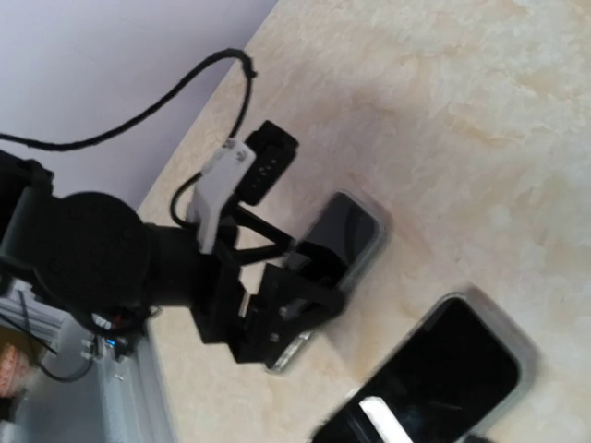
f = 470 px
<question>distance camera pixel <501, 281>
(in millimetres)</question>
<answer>approximately 259 millimetres</answer>
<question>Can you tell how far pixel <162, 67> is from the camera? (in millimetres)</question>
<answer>approximately 730 millimetres</answer>
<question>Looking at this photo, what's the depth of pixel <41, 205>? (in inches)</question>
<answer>approximately 7.9 inches</answer>
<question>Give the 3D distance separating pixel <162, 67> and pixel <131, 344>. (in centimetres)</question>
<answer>approximately 43.6 centimetres</answer>
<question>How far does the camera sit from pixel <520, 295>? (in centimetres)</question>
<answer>approximately 24.7 centimetres</answer>
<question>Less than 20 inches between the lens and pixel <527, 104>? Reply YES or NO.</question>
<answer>YES</answer>
